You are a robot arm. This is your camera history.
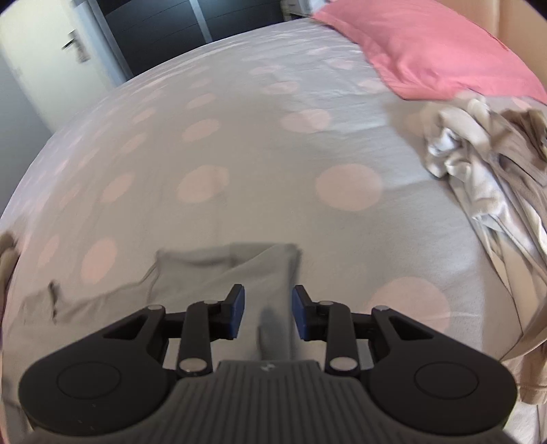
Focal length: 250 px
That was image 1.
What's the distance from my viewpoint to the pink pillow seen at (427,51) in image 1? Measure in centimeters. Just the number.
32.8
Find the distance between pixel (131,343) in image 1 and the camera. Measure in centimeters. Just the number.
6.0
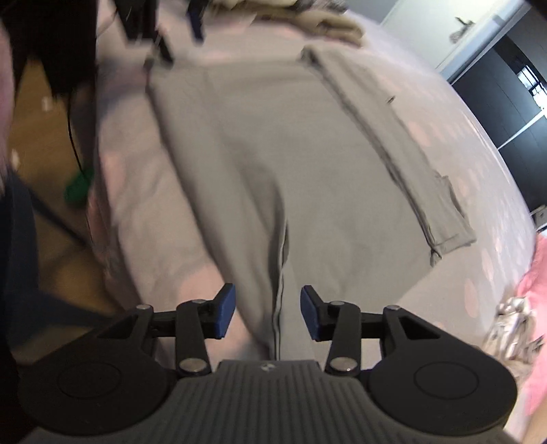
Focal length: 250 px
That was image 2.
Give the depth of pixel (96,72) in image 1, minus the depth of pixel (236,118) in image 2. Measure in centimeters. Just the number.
123.3
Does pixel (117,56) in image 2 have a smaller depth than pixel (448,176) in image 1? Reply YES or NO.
NO
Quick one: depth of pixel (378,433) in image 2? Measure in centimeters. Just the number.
3.3
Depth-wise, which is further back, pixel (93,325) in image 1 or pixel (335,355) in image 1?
pixel (93,325) in image 1
